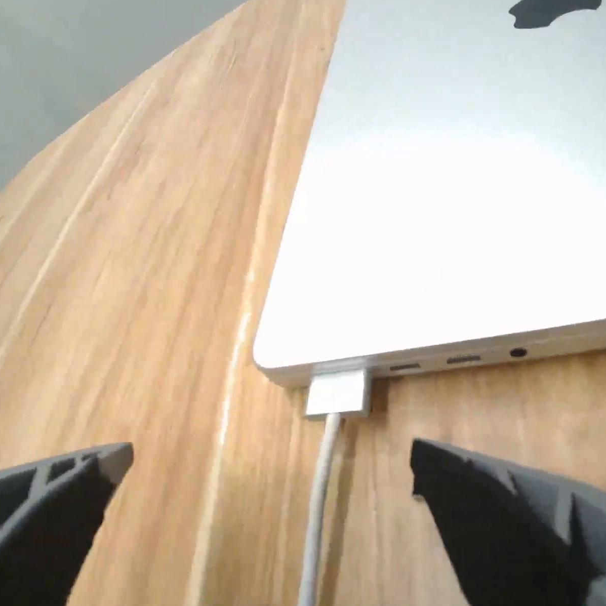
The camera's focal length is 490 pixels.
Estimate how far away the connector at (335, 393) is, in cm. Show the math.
Physical span ≈ 1.7 cm
Edges: (308, 395), (369, 392)
Apparent span = √((369 - 308)² + (395 - 392)²) = 61 px
Depth = focal length × physical span / apparent span = 490 × 1.7 / 61 = 13.7 cm
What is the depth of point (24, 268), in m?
0.383
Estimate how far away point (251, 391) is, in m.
0.165
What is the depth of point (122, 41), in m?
2.224
